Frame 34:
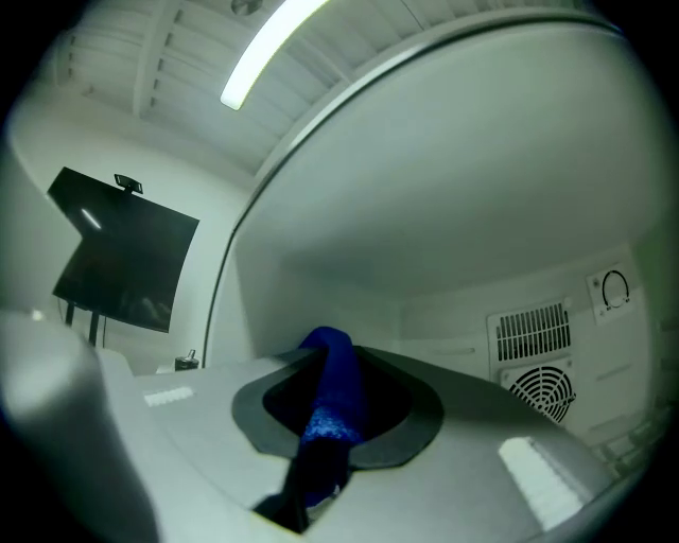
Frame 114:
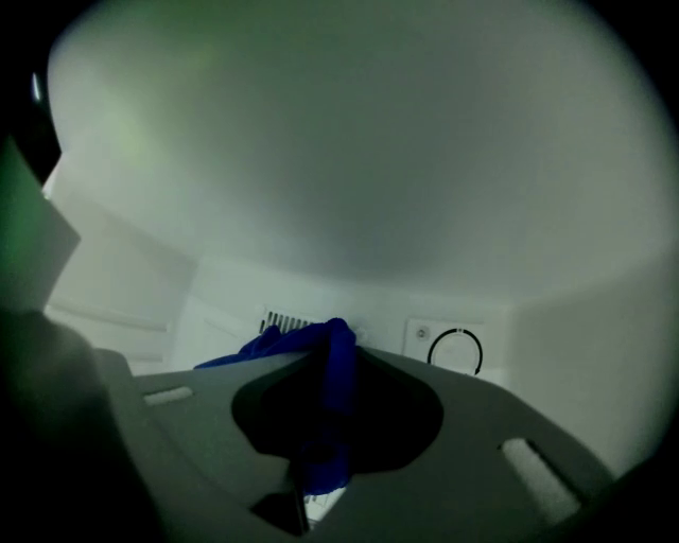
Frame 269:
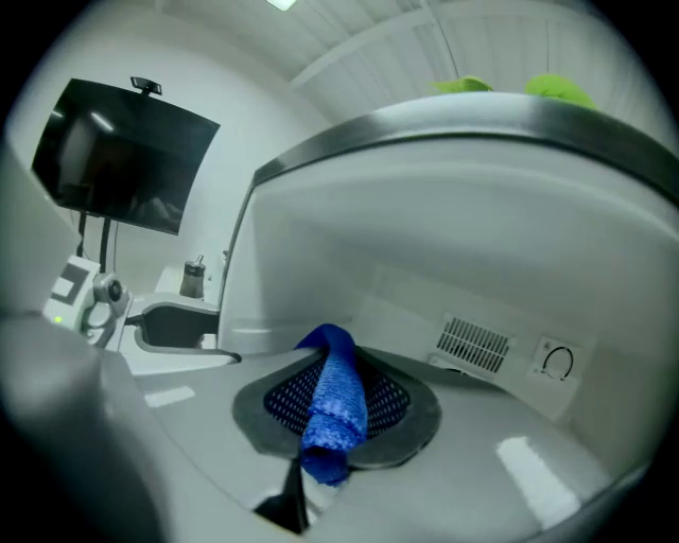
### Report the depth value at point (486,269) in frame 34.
About 120 millimetres.

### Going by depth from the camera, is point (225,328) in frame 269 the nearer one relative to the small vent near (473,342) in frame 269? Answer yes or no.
Yes.

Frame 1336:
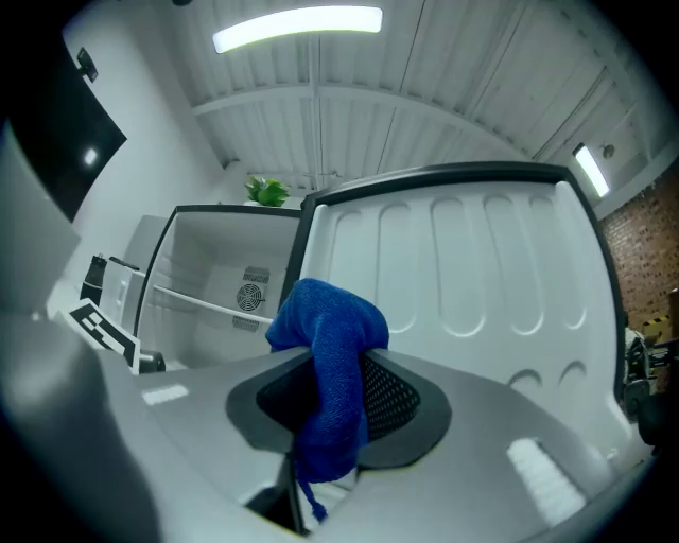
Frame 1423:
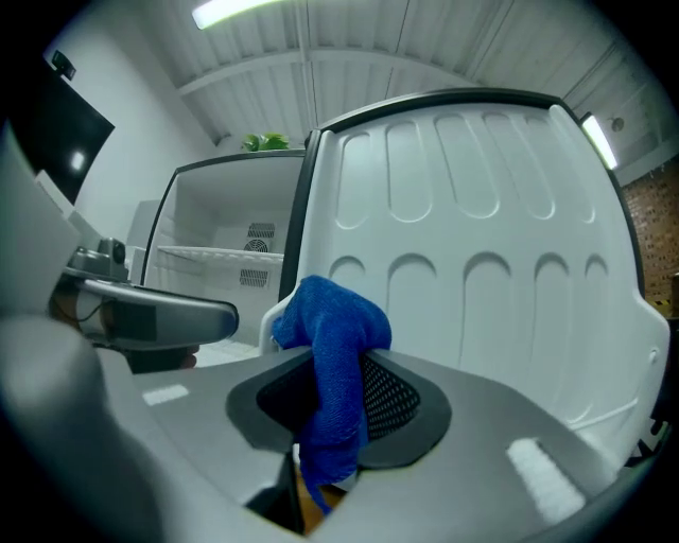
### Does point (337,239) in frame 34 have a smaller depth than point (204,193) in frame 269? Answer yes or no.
Yes.

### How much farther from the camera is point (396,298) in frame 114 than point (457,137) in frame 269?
91 millimetres.

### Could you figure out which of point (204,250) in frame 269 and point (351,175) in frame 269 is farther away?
Point (204,250) in frame 269.

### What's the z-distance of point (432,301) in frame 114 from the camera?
About 109 millimetres.

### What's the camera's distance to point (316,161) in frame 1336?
About 1909 millimetres.

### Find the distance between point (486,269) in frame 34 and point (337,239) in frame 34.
About 142 millimetres.

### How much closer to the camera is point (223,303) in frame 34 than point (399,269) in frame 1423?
52 millimetres.

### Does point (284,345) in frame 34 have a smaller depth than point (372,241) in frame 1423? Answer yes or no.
Yes.

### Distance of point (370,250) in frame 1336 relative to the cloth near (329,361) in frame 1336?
About 128 millimetres.

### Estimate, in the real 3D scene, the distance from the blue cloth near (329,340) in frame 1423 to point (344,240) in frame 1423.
About 104 millimetres.

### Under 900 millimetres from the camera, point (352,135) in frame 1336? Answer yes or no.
No.

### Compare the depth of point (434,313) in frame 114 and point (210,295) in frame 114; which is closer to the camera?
Point (434,313) in frame 114.

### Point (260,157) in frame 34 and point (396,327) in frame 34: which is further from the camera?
Point (260,157) in frame 34.

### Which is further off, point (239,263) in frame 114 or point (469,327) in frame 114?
Point (239,263) in frame 114.

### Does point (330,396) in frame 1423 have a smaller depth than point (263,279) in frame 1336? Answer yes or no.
Yes.

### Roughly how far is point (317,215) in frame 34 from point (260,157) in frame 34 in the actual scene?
About 2244 millimetres.

